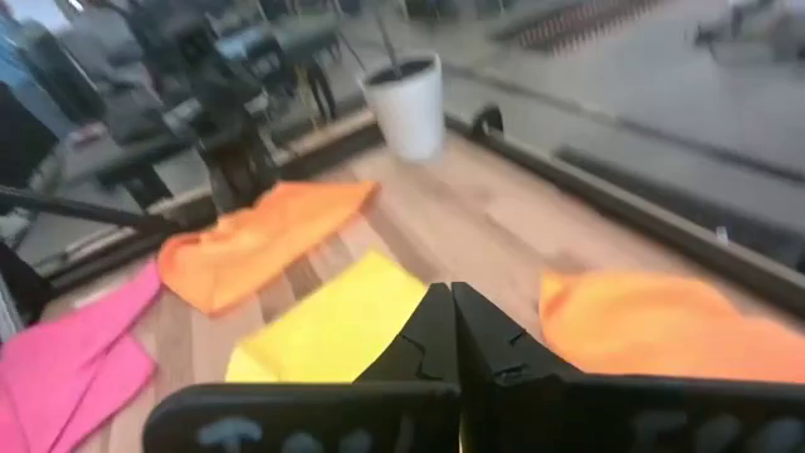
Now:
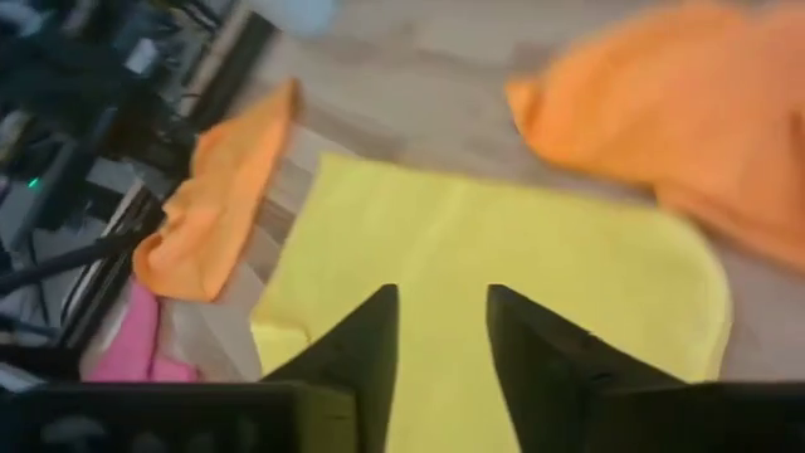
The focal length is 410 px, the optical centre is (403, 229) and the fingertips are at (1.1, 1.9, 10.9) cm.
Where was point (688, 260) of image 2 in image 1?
out of view
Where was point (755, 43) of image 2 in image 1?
[738, 339]
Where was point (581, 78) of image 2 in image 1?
[602, 298]
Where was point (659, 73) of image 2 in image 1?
[662, 325]
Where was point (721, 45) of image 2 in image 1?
[714, 330]
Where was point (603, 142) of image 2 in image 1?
[604, 353]
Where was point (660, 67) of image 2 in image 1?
[664, 321]
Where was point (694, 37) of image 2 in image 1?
[696, 313]
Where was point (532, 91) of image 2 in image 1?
[562, 288]
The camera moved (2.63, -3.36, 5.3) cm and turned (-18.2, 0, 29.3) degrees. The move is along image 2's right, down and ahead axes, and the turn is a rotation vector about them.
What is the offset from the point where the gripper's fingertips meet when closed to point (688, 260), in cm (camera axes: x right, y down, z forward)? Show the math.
Match in image 1: out of view, so can't triangulate
Estimated depth ≈ 24.3 cm
Right of the camera ≈ 17.1 cm
Down from the camera ≈ 1.9 cm
Offset = (right, down, depth) - fingertips = (17.1, 1.9, 24.3) - (1.1, 1.9, 10.9) = (16.0, 0.0, 13.4) cm
Would the fingertips close on that exact spot? no
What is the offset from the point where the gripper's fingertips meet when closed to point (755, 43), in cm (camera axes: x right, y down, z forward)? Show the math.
Match in image 1: (738, 339)
Lens distortion: small
With the camera's turn undone = (738, 339) rotated by (18.2, 0, -29.3) degrees = (727, 29)
Parallax in x = 727 - 755 = -28 px
Pixels from centre = 727 - 403 = 324 px
Depth = (focal length · move right - pixels from centre · move ahead) / parallax = (410 · 2.63 - 324 · 5.3) / (-28) = (1078.3 - 1717.2) / (-28) = -638.9 / (-28) = 22.8 cm
Right of the camera ≈ 19.8 cm
Down from the camera ≈ -10.5 cm
Offset = (right, down, depth) - fingertips = (19.8, -10.5, 22.8) - (1.1, 1.9, 10.9) = (18.7, -12.4, 11.9) cm
Would the fingertips close on that exact spot? no
